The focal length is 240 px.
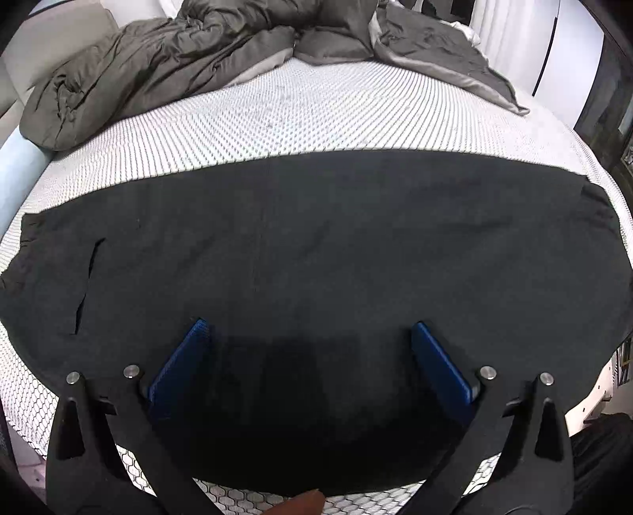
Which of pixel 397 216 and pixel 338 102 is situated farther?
pixel 338 102

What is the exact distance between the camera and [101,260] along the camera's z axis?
0.168 meters

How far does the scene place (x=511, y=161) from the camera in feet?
0.777

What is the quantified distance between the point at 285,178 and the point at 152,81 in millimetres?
502

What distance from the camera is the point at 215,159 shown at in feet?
0.859

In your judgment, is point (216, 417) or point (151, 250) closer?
point (216, 417)

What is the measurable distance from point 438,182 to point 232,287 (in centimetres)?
19.9

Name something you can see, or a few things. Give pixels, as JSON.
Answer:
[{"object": "white honeycomb-mesh mattress", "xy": [317, 115]}, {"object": "rumpled grey duvet", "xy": [190, 52]}, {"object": "light blue pillow", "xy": [16, 174]}]

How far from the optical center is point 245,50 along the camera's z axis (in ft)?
1.398

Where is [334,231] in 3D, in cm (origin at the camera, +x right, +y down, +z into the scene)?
(1.6, -1.5, 17.3)

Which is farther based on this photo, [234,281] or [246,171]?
[246,171]

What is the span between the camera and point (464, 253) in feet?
0.523

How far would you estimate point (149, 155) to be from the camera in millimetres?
285

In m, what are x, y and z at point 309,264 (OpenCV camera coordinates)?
(-0.001, 0.008, 0.163)

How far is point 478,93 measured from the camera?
0.374 m

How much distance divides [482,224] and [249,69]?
1.845 ft

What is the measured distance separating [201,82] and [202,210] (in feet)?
1.445

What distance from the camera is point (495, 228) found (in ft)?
0.567
